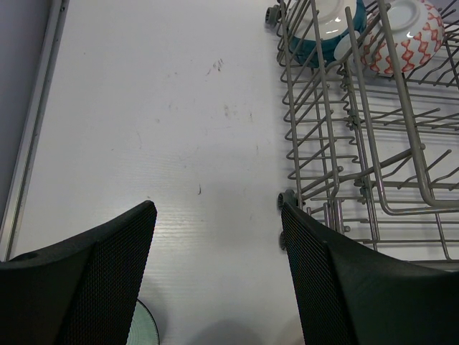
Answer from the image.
**Question:** How far would the fingers have to move in a straight line to touch the red-and-white patterned bowl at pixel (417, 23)? I need it in centimeters.
**Answer:** 42.3 cm.

**Question:** After a 4 cm push forward along its pointing axis, is the end effector still shy of the rack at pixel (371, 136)? (yes/no)
**Answer:** Yes.

**Question:** Quick one: lateral offset from the jaws to the rack? I need it in centimeters.
**Answer:** 12.0 cm right.

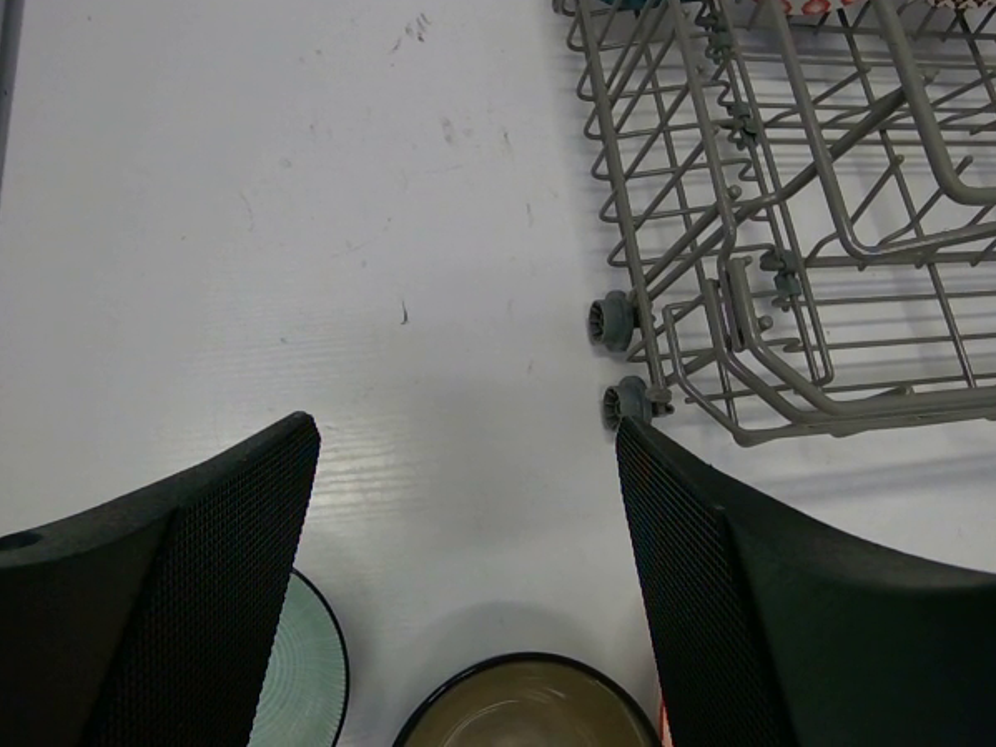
**Question:** How far would the fingers have to move in a straight line to touch the rack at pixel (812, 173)? I need it in centimeters.
**Answer:** 15.9 cm.

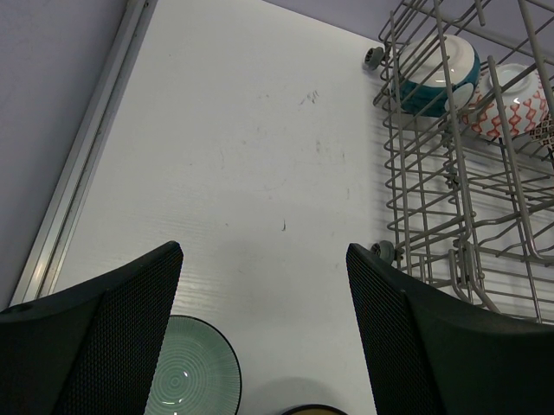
**Question:** How far would the fingers have to move in a straight line to touch the pale green bowl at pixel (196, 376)? I need it in centimeters.
**Answer:** 20.3 cm.

